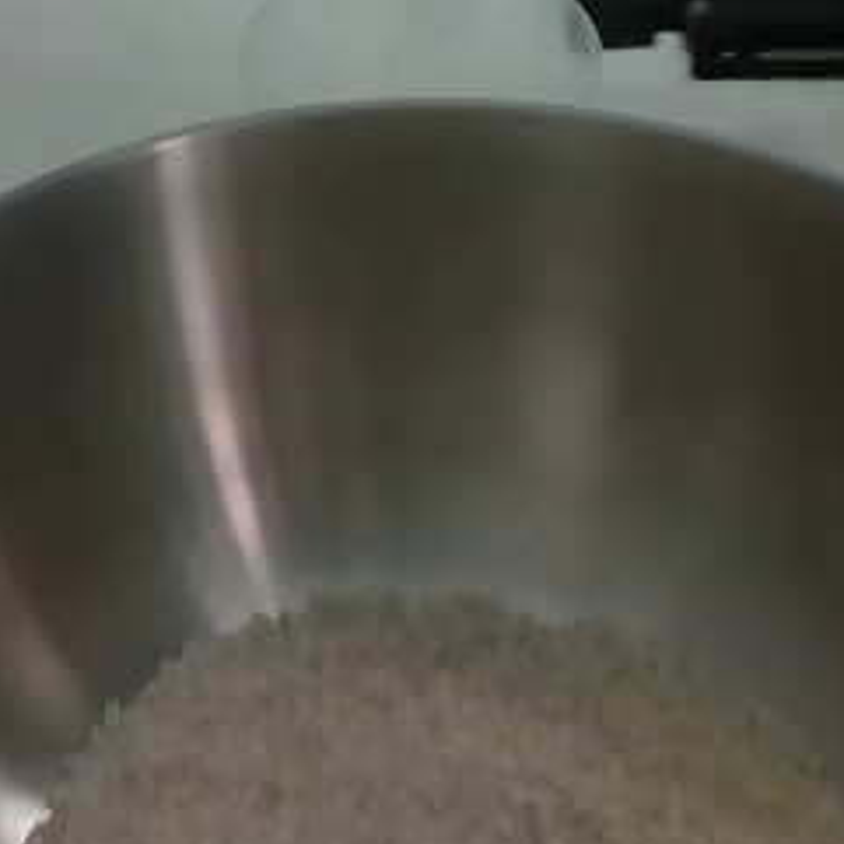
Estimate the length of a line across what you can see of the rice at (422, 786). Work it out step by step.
True size ≈ 12.6 cm
Endpoints: (64, 786), (828, 786)
Size in pixels = 828 − 64 = 764 px
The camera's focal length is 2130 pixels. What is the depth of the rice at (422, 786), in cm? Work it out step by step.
Depth = focal length × true size ÷ size in pixels = 2130 × 12.6 ÷ 764 = 35.1 cm
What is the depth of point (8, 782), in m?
0.359
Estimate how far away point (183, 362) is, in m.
0.383
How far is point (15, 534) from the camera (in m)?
0.365
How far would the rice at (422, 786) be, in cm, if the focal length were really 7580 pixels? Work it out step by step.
Depth = focal length × true size ÷ size in pixels = 7580 × 12.6 ÷ 764 = 125.0 cm
